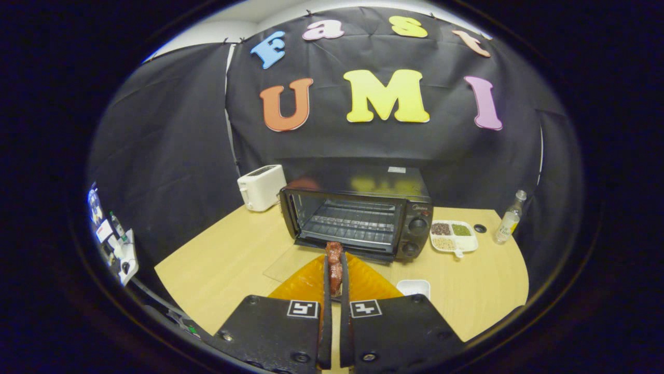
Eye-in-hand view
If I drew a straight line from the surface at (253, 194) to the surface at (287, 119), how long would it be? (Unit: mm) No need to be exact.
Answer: 443
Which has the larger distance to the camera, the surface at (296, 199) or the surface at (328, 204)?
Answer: surface at (328, 204)
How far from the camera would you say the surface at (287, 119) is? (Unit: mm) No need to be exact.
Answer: 721
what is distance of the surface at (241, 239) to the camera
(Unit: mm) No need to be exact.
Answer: 457
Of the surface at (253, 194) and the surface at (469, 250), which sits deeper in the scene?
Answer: surface at (253, 194)
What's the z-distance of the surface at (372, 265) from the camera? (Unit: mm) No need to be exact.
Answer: 353
